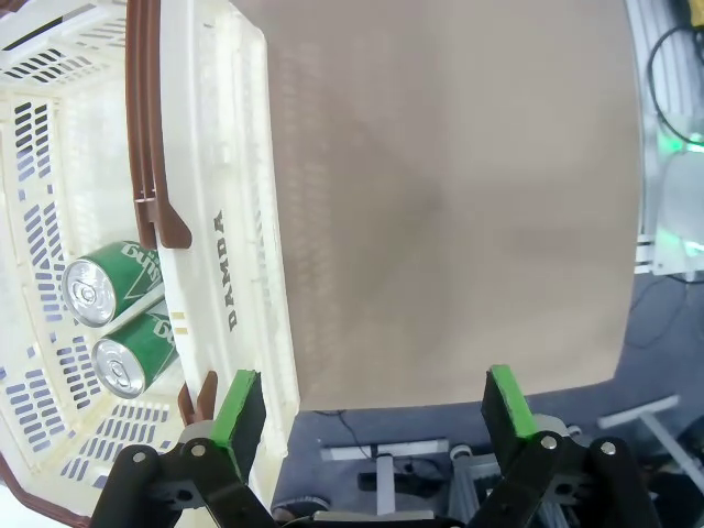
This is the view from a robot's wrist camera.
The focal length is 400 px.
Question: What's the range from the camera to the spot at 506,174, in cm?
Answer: Close to 33.1 cm.

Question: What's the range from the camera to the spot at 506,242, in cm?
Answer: Close to 34.9 cm.

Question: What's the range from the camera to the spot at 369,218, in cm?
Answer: Close to 34.8 cm.

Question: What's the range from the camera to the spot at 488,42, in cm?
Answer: Close to 29.7 cm.

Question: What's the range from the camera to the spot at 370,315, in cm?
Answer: Close to 37.5 cm.

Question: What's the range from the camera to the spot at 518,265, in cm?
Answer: Close to 35.4 cm.

